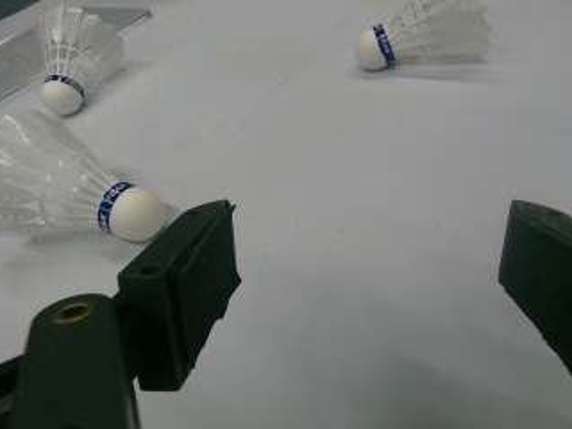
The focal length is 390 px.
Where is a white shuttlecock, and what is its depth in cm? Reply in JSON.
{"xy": [43, 190], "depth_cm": 17.1}
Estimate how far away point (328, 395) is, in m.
0.124
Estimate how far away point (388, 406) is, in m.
0.119
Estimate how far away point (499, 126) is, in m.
0.203
